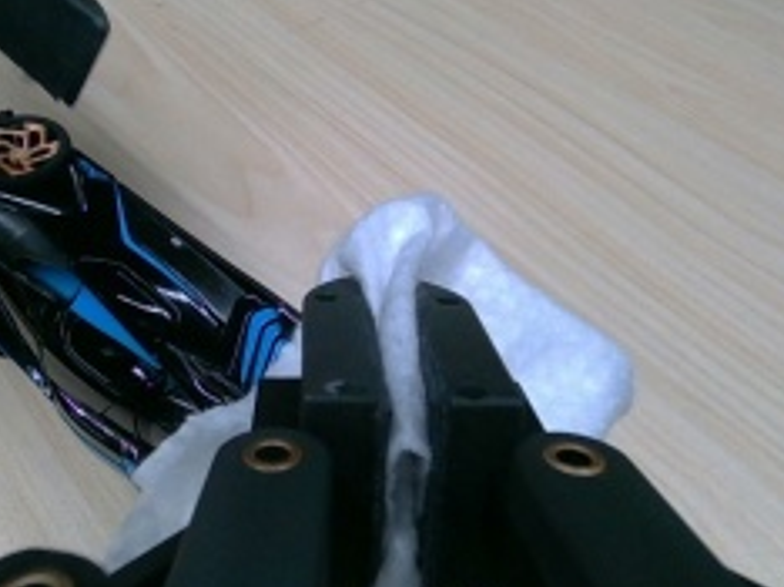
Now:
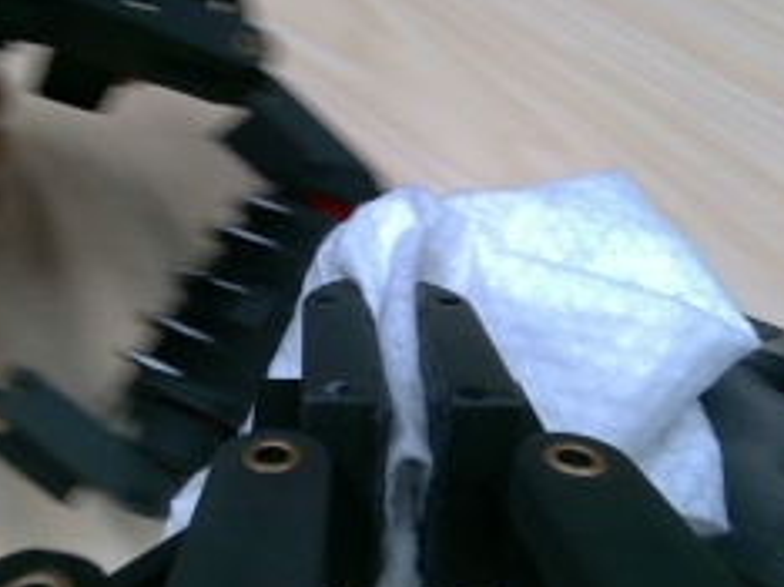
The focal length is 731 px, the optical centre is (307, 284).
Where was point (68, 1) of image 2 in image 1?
moved
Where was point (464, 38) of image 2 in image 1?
[218, 81]
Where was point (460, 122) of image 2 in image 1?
[204, 151]
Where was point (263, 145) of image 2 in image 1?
moved
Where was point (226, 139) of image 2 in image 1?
moved
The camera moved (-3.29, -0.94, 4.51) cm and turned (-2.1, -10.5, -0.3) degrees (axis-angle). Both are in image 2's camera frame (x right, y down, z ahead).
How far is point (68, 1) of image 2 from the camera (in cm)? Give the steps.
Match in image 1: it moved, so can't triangulate
Depth: about 12.6 cm
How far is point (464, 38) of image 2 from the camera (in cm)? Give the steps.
Match in image 1: (218, 81)
Lens distortion: small
With the camera's turn undone = (218, 81) rotated by (2.1, 10.5, 0.3) degrees = (353, 53)
Parallax in x = 353 - 464 = -111 px
Pixels from centre = 353 - 307 = 46 px
Depth = (focal length * move right - pixels from centre * move ahead) / parallax = (731 * (-3.29) - 46 * 4.51) / (-111) = (-2404.99 - 207.46) / (-111) = -2612.45 / (-111) = 23.5 cm
